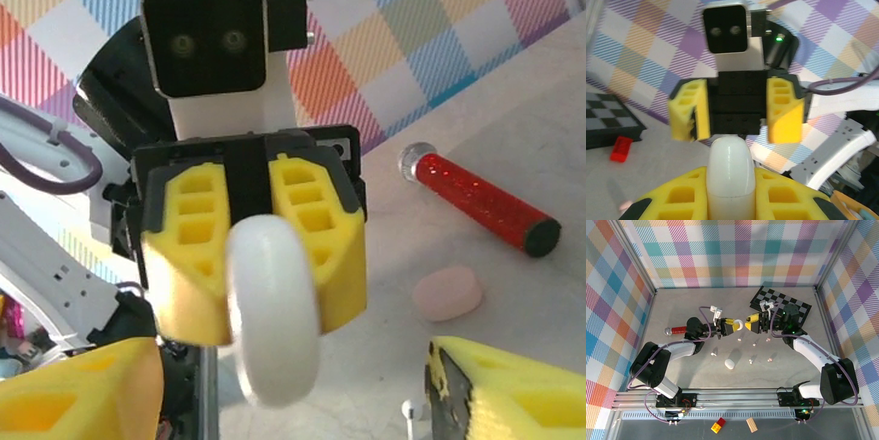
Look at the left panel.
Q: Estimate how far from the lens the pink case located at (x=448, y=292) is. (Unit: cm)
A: 41.3 centimetres.
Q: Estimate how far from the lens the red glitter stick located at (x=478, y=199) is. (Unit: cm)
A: 46.1 centimetres.
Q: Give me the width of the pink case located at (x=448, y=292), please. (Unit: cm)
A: 5.9 centimetres.
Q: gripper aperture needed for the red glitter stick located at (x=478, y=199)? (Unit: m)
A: 0.039 metres.
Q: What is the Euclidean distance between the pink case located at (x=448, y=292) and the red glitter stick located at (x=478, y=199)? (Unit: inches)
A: 4.1 inches.
